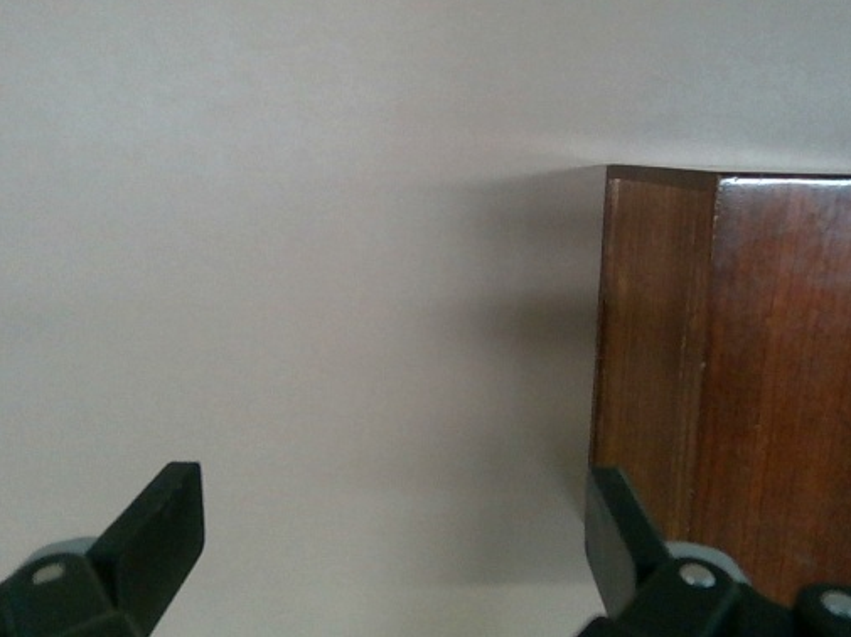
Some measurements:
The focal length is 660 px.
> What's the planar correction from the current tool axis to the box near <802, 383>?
Move 231 mm to the right and 35 mm down.
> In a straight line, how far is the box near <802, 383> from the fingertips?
Estimated at 323 mm.
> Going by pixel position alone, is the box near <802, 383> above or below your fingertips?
In the camera image, the box near <802, 383> is above the fingertips.
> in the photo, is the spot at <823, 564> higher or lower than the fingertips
The spot at <823, 564> is lower in the photo.
